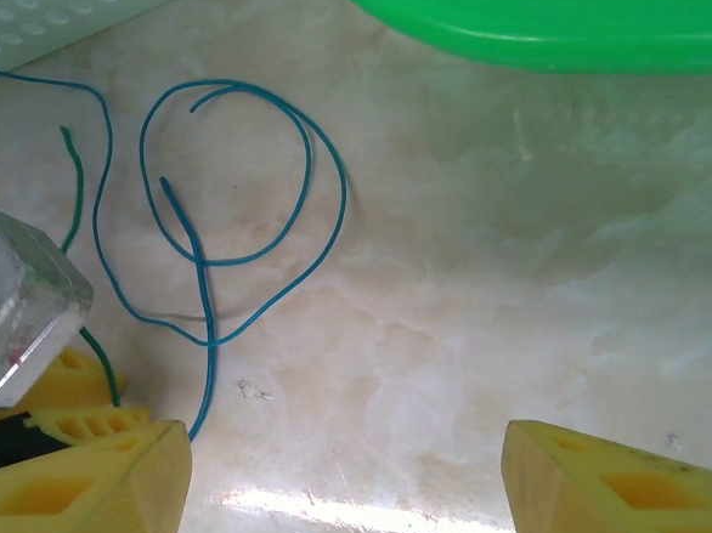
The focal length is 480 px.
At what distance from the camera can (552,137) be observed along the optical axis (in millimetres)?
167

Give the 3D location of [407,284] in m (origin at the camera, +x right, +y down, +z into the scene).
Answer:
(0.019, 0.007, 0.181)

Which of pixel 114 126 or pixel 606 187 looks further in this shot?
pixel 114 126

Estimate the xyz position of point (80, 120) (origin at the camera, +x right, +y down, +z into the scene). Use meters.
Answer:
(-0.139, -0.074, 0.236)

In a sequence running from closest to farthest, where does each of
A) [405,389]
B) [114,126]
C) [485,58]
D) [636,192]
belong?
[485,58]
[636,192]
[405,389]
[114,126]

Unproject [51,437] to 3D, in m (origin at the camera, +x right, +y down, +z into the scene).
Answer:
(-0.100, 0.056, 0.153)

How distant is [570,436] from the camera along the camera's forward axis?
8.3 cm

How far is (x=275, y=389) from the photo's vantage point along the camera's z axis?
0.197 metres

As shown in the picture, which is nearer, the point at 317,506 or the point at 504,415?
the point at 504,415

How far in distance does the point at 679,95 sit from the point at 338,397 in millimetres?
158

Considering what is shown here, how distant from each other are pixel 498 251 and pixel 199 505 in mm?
165

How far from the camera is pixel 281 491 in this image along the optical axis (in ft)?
0.637

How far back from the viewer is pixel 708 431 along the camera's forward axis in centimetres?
15.0

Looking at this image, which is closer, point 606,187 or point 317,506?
point 606,187

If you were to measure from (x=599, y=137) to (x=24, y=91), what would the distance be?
11.00 inches

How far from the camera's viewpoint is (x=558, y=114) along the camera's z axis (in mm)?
167

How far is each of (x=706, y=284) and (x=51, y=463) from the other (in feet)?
0.584

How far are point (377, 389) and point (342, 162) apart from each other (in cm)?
9.0

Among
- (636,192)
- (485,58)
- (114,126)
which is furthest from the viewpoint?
(114,126)

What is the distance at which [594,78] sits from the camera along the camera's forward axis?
16.4 cm

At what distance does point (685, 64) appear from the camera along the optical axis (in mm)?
76

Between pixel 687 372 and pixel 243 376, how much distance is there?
16.0 centimetres

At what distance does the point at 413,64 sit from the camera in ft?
0.602
